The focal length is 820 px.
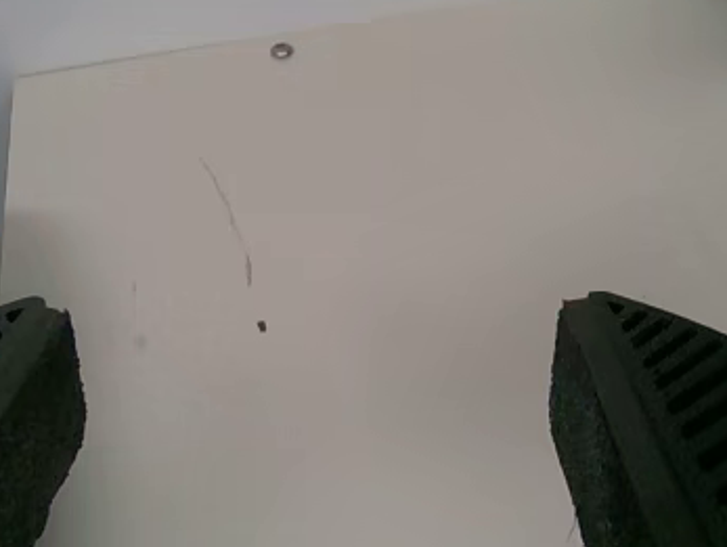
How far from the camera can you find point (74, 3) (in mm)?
488

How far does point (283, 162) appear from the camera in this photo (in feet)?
1.52

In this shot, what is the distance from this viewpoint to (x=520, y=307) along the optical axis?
398 mm

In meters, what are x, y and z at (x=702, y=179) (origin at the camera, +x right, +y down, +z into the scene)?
(0.186, -0.052, 0.442)

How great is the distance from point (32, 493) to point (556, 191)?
37.5 centimetres

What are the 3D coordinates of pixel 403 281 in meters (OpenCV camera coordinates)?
(0.020, 0.004, 0.410)

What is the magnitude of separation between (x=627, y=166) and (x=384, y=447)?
21.3 cm

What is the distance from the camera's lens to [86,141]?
47.9cm

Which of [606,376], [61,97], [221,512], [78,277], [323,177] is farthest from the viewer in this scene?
[61,97]

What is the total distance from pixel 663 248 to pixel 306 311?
0.603 ft

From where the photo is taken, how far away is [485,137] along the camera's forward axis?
467mm

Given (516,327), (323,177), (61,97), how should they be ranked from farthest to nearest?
(61,97), (323,177), (516,327)

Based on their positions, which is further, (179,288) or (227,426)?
(179,288)

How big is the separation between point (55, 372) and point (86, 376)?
0.29 meters

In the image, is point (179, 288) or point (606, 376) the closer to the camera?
point (606, 376)

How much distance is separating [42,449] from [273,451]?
0.844ft

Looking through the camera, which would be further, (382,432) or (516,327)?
(516,327)

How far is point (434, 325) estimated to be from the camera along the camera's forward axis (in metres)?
0.39

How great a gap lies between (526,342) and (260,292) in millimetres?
132

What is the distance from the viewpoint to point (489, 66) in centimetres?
50.4

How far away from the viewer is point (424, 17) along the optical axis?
0.54 meters

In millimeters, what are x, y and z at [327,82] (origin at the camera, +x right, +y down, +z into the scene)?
(-22, -118, 501)

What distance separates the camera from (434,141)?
46.7 cm
